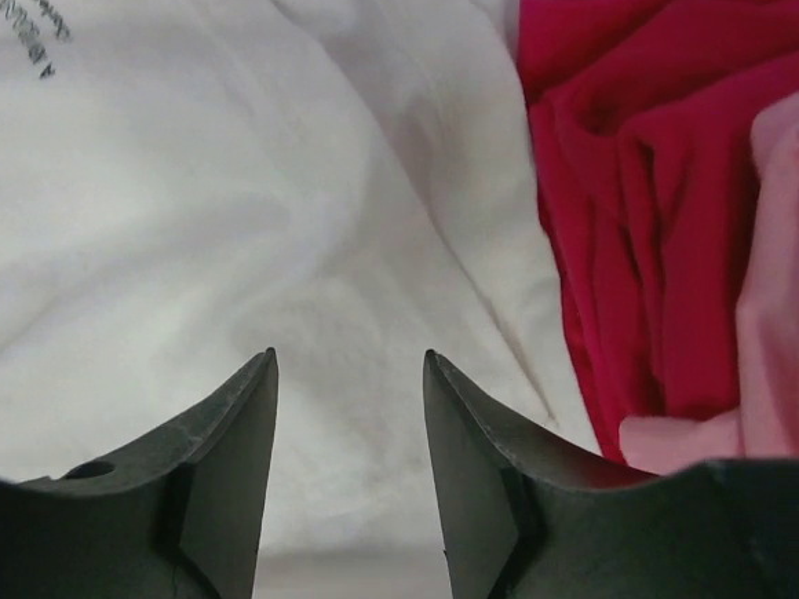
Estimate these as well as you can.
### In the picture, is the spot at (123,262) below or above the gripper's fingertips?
above

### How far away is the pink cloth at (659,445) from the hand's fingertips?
0.088 m

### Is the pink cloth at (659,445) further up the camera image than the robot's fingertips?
no

